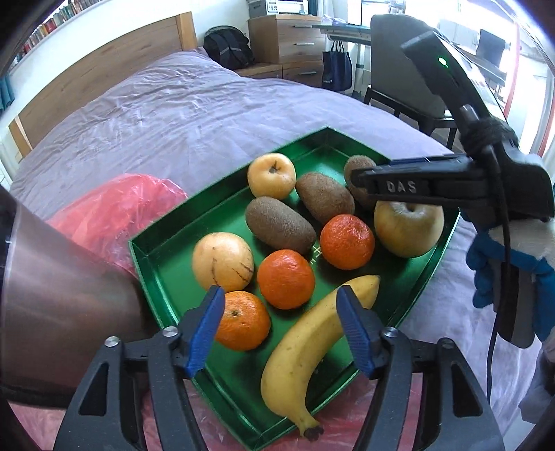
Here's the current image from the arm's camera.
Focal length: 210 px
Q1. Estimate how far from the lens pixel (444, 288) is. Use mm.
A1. It's 151 mm away.

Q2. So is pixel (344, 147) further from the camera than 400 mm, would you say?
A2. no

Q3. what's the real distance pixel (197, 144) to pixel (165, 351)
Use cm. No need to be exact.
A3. It comes to 33 cm.

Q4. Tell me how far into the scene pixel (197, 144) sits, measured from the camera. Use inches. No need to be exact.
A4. Close to 12 in.

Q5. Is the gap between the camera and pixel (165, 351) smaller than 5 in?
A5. yes

